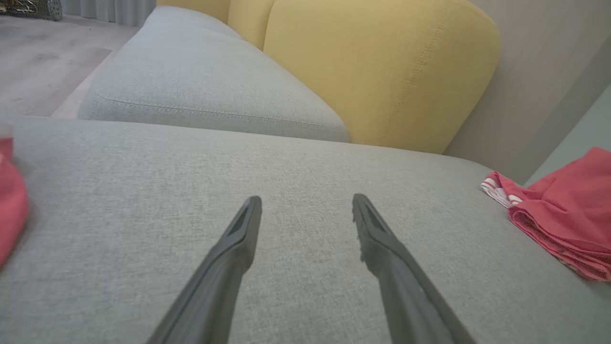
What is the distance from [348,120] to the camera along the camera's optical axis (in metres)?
0.67

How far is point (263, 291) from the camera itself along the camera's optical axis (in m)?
0.13

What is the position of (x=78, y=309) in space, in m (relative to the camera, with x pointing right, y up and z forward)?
(-0.099, -0.056, 0.096)

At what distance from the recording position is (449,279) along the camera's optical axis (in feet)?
0.57

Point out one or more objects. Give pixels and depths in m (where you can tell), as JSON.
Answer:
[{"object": "wooden floor", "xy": [43, 61]}, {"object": "grey sofa", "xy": [191, 81], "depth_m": 0.454}]

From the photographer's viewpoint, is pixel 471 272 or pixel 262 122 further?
pixel 262 122

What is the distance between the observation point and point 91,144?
0.19 metres

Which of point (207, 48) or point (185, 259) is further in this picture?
point (207, 48)

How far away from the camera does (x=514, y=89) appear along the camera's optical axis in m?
0.59

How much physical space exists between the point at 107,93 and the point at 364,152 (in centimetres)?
43.2

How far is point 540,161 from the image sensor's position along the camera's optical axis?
69.1 cm

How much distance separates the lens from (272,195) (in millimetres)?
196

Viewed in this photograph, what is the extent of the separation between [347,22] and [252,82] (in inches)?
14.69

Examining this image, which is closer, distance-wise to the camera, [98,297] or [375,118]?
[98,297]

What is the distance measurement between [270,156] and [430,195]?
0.20 m

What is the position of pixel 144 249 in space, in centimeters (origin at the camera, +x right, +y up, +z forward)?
(-9.0, -3.7, 12.7)

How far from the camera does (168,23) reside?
1004mm

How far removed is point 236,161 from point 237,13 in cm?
212.8
